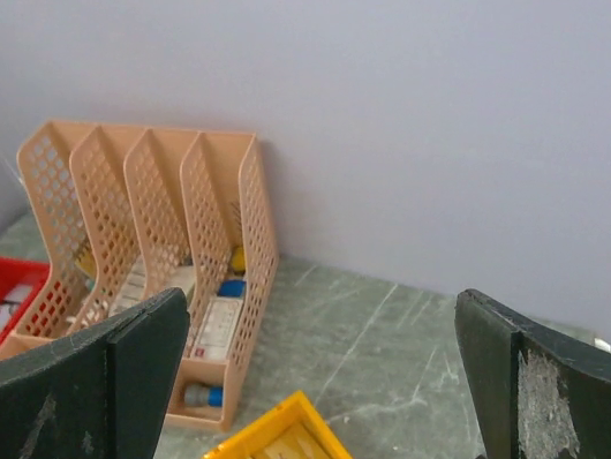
What's the distance to pixel (205,413) from the camera position? 64.1 centimeters
Find the depth of pixel (286,203). 73.8 centimeters
Pixel (299,324) from pixel (134,426), distance? 64.1 centimeters
Can you tell how far pixel (220,85) is from the camera? 61.2 centimeters
